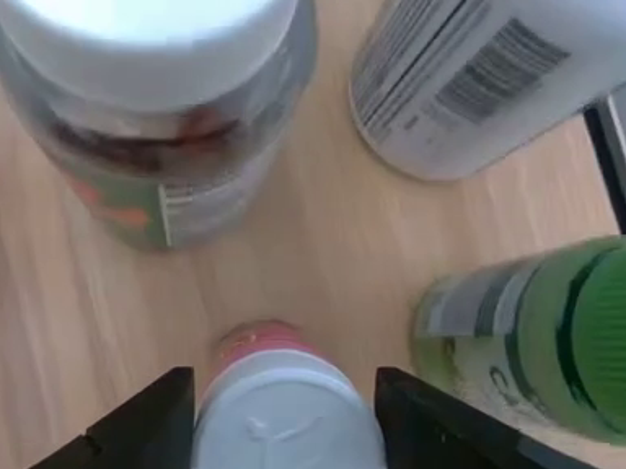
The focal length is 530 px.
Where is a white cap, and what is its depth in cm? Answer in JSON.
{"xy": [149, 56], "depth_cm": 7.0}
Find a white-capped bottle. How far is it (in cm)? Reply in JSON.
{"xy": [478, 70], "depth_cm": 12.4}
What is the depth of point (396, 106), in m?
0.160
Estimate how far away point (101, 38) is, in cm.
6.8
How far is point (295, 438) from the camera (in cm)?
9.6
